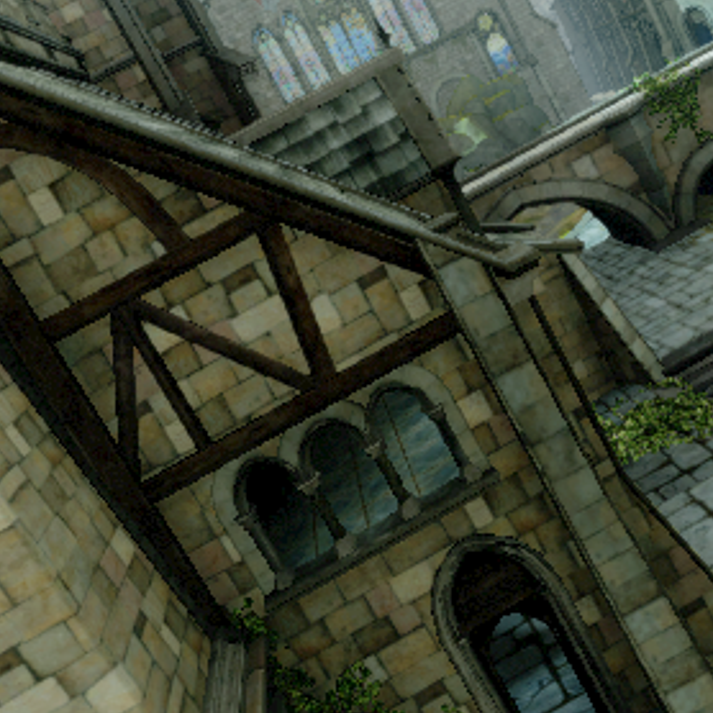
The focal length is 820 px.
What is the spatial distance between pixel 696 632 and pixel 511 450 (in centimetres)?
379

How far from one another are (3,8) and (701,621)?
17.8 metres

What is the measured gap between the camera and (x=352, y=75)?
20.6m

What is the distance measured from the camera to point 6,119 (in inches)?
374

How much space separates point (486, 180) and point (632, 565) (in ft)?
68.0

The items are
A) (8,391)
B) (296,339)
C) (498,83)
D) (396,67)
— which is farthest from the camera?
(498,83)

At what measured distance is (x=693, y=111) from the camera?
90.4 ft

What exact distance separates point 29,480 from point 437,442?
22.3ft

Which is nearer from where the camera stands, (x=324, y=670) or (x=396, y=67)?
(x=324, y=670)

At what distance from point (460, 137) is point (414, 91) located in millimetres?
36173

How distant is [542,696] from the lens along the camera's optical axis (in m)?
13.8

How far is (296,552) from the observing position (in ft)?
42.9

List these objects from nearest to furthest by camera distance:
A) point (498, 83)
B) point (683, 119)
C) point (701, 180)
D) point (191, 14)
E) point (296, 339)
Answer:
point (296, 339) → point (191, 14) → point (683, 119) → point (701, 180) → point (498, 83)

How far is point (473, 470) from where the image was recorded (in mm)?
11199

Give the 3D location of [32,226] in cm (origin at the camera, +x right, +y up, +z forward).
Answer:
(-392, 162, 994)

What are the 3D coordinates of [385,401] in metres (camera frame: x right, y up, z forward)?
(0.61, -0.79, 16.82)

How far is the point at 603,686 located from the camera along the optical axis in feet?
40.2

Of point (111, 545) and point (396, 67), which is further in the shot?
point (396, 67)

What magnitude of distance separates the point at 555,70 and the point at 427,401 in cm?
5483

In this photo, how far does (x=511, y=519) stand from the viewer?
11.5 metres

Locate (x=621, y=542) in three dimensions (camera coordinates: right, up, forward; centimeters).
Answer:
(354, -238, 1127)

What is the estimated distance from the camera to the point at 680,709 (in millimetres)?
11398

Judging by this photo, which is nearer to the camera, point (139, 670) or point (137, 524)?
point (139, 670)
